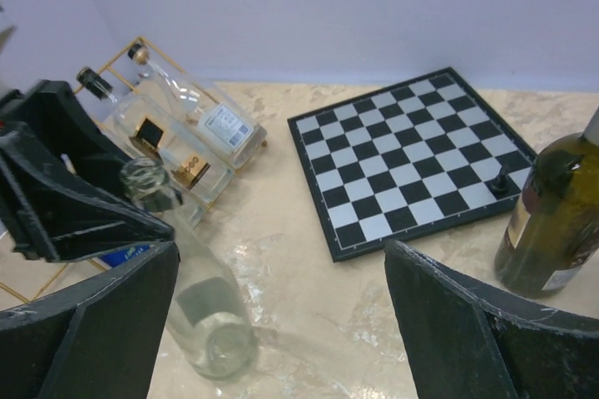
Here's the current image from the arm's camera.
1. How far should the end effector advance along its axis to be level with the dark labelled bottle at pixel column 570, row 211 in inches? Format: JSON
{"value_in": 4.3}
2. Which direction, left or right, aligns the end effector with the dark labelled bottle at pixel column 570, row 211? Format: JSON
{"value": "right"}
